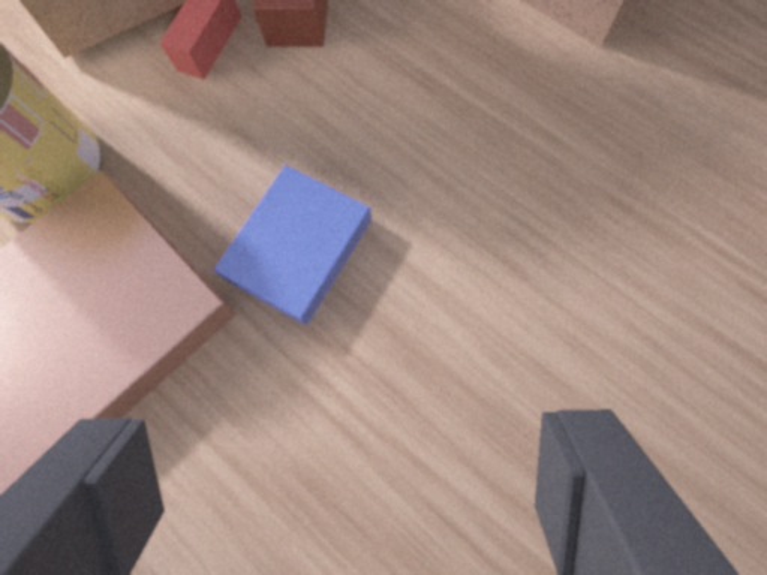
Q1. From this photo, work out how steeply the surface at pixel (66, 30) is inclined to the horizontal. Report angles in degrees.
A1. 73

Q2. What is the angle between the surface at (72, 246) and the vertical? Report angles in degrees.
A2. 90

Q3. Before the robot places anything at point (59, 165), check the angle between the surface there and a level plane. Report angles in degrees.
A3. 90

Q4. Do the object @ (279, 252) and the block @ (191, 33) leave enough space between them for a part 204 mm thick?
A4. No

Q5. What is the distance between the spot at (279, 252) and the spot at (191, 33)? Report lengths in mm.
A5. 154

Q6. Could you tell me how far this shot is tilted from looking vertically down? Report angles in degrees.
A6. 17

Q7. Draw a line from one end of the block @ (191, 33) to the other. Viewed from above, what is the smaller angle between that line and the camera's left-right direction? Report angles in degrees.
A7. 67

